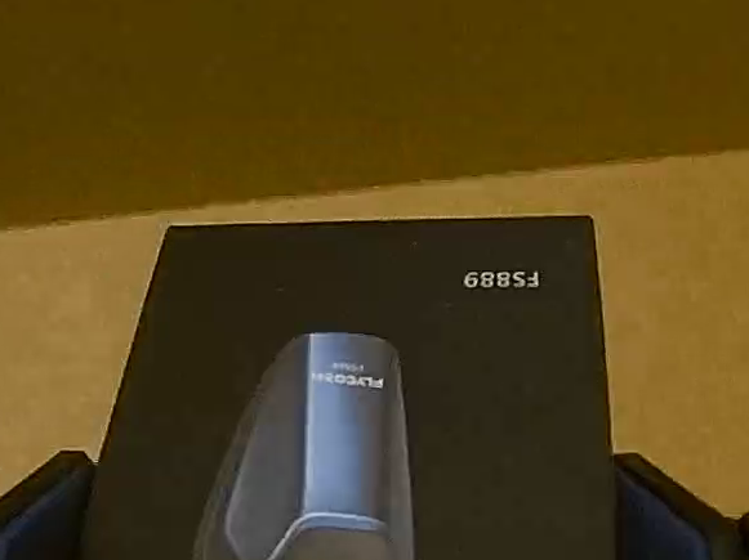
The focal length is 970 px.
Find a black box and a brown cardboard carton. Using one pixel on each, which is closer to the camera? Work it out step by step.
Black box: pixel (303, 366), depth ≈ 14.1 cm
Brown cardboard carton: pixel (676, 28), depth ≈ 24.1 cm
Compare the depths: 14.1 < 24.1
Closer: black box
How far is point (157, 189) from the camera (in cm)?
25.8
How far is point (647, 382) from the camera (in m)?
0.25
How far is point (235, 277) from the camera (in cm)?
15.7
